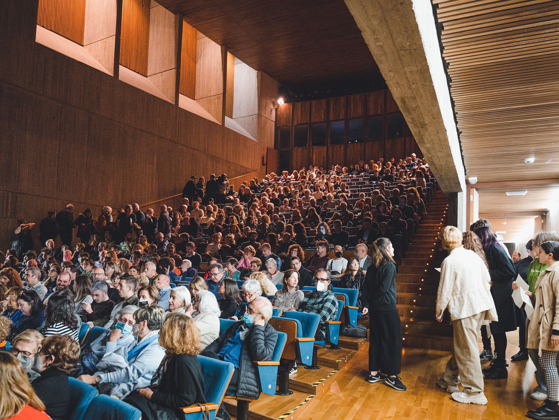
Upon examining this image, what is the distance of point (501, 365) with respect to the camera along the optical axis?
4237 millimetres

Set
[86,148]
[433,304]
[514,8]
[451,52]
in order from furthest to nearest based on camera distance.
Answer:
[86,148]
[433,304]
[451,52]
[514,8]

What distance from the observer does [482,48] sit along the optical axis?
10.7 ft

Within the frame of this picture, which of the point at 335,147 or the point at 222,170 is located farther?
the point at 335,147

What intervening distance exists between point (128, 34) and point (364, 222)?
1029 cm

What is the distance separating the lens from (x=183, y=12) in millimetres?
14377

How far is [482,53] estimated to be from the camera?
10.9ft

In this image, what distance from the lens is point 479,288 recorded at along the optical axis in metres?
3.61

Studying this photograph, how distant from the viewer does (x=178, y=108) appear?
14301 millimetres

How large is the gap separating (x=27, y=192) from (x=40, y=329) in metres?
7.78

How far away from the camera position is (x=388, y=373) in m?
3.95

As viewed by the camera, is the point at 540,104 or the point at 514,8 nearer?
the point at 514,8

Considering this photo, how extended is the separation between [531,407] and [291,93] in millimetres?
18404

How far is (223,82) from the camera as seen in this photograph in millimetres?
16394

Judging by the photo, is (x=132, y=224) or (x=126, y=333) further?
(x=132, y=224)

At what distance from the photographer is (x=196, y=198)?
12.9m

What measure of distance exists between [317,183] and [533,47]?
30.2 feet

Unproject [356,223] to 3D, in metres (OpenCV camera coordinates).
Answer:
(1.50, 0.27, 8.77)

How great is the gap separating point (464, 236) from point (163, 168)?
11098 mm

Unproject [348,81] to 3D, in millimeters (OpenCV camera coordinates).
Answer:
(2989, -5573, 19549)

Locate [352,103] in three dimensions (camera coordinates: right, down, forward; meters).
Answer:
(3.08, -4.52, 19.10)

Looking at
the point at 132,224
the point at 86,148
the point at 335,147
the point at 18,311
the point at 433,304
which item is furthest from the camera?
the point at 335,147

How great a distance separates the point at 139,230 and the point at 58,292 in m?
5.76
